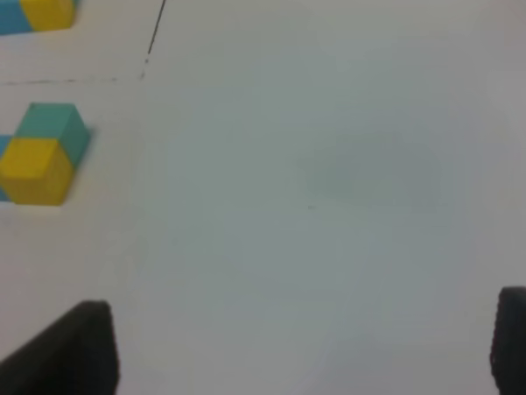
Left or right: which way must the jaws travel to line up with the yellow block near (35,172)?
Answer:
left
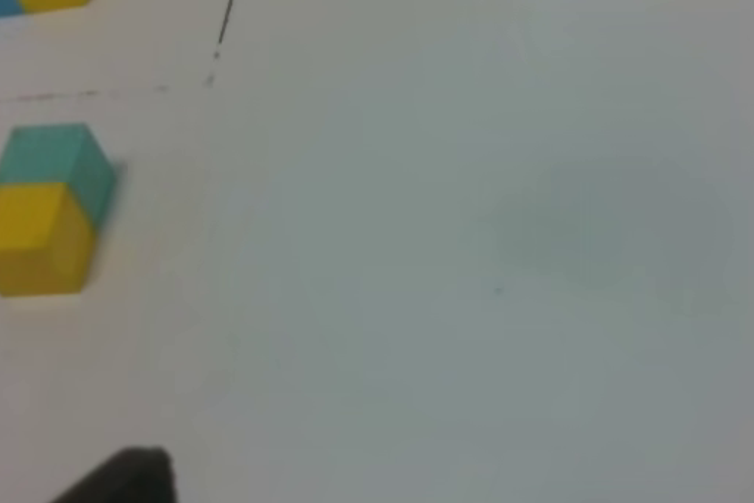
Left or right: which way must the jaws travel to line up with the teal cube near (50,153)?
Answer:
left
